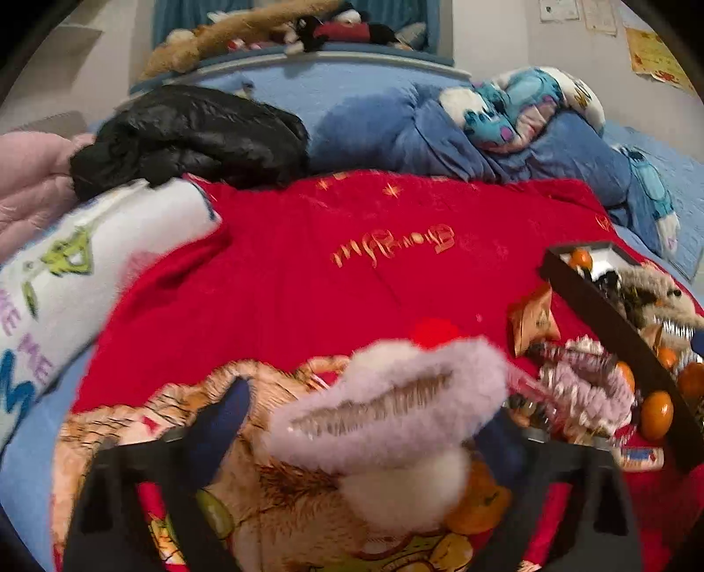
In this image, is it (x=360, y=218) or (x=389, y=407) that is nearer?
(x=389, y=407)

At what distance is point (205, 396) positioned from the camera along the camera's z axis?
0.140 metres

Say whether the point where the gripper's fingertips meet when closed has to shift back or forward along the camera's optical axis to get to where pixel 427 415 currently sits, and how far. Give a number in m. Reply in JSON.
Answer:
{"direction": "back", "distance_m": 0.047}

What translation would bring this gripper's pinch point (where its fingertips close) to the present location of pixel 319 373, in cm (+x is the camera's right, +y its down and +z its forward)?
(-2.2, 1.3, 4.4)

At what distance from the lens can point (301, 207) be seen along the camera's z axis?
0.402 meters

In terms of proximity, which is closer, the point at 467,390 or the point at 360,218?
the point at 467,390

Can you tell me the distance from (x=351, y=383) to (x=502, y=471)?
0.080 meters

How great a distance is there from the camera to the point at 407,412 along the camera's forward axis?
9.1 centimetres

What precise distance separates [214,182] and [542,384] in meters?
0.562

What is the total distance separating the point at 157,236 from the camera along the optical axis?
0.763ft

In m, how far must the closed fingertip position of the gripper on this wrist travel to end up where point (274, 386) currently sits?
0.061

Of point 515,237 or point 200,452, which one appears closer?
point 200,452

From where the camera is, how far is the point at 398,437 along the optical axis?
8.8 centimetres

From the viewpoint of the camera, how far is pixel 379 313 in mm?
220

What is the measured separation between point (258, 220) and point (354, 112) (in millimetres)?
364

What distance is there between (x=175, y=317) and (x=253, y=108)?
1.892ft

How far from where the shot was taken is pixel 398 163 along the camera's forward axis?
55.9 centimetres

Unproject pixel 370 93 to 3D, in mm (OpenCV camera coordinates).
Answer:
(44, -511, 512)

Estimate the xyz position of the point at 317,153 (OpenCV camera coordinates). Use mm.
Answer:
(-85, -363, 584)

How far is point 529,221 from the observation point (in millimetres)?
386

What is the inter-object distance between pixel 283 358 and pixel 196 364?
6.3cm

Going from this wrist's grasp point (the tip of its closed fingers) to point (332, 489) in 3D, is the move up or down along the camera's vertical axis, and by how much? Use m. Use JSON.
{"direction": "down", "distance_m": 0.061}

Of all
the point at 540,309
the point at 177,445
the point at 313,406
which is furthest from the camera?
the point at 540,309

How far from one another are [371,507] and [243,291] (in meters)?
0.210

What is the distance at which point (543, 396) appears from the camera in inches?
4.69

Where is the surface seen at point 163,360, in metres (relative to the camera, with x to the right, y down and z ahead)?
(-0.137, 0.042, 0.158)

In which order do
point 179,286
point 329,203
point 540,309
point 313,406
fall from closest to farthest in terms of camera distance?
point 313,406, point 540,309, point 179,286, point 329,203
